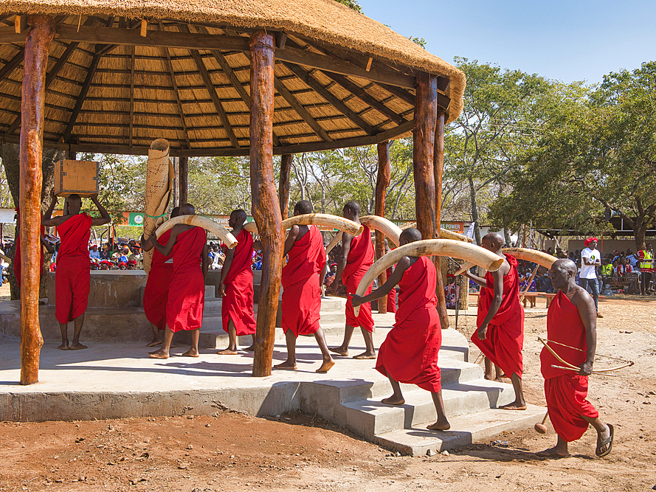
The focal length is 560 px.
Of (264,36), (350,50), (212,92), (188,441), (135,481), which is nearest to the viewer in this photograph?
(135,481)

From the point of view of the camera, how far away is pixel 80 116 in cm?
1081

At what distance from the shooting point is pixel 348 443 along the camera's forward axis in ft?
15.4

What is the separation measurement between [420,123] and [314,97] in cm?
301

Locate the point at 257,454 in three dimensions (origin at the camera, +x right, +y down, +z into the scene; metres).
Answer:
(-0.55, 1.62, 4.34)

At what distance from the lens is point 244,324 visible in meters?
6.59

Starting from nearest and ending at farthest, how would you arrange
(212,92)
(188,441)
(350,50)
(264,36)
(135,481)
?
1. (135,481)
2. (188,441)
3. (264,36)
4. (350,50)
5. (212,92)

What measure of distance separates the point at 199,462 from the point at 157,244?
124 inches

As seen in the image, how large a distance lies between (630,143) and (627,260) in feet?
20.2

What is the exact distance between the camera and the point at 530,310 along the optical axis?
52.6 feet

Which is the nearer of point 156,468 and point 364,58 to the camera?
point 156,468

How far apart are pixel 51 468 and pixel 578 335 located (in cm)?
412

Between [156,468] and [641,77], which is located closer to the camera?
[156,468]

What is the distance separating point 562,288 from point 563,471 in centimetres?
143

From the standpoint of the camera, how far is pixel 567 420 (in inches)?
181

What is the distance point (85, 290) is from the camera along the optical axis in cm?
658

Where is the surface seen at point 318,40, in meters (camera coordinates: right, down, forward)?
(-0.11, -2.25, 6.16)

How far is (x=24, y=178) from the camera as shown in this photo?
512 centimetres

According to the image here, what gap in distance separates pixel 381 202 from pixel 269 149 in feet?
16.0

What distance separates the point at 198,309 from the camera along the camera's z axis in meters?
6.40

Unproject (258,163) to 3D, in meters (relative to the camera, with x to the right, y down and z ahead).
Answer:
(-0.69, -0.82, 5.59)

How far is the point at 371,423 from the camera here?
188 inches

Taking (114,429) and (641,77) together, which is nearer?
(114,429)
